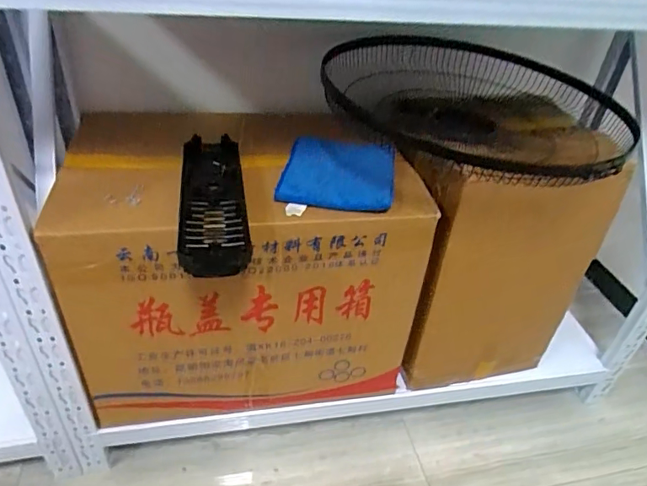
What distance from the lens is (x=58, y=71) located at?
899 mm

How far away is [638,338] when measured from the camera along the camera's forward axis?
108.8cm

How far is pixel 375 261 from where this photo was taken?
0.798 meters

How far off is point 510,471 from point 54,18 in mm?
1248

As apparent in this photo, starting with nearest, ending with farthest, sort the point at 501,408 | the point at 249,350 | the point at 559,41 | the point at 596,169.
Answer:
the point at 596,169 < the point at 249,350 < the point at 559,41 < the point at 501,408

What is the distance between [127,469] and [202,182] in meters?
0.644

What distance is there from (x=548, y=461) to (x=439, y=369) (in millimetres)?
351

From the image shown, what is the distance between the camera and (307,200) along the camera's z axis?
2.498 ft

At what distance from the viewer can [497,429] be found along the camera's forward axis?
3.812 feet

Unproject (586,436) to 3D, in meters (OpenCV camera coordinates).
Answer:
(0.616, 0.453, 1.172)

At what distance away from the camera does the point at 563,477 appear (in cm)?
109.7

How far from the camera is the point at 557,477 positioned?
1.099m

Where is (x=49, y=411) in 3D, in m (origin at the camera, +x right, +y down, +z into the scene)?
(-0.483, 0.296, 0.881)

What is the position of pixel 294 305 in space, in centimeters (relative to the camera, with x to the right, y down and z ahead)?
(-4.8, 10.3, 83.0)

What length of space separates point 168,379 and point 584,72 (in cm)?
112.6

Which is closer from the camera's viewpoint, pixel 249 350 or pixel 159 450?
pixel 249 350

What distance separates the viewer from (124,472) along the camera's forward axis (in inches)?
40.40

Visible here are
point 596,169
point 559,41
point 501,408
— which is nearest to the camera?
point 596,169

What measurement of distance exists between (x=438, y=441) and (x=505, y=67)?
2.655ft

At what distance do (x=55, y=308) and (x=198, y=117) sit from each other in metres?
0.498

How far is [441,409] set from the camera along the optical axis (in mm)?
1181

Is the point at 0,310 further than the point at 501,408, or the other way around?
the point at 501,408

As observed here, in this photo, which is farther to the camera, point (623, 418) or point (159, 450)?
point (623, 418)
